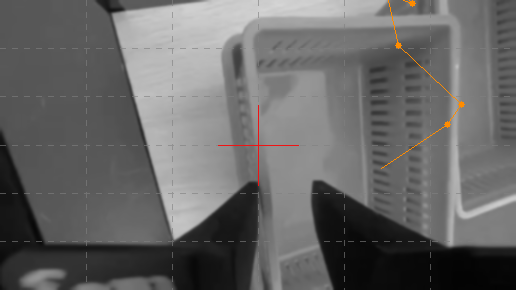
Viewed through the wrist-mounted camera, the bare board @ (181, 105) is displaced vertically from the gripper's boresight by 0.5 inches up.
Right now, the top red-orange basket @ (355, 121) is 4.7 inches from the gripper tips.
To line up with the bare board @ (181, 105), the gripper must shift left.
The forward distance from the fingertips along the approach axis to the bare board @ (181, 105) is 4.5 inches.
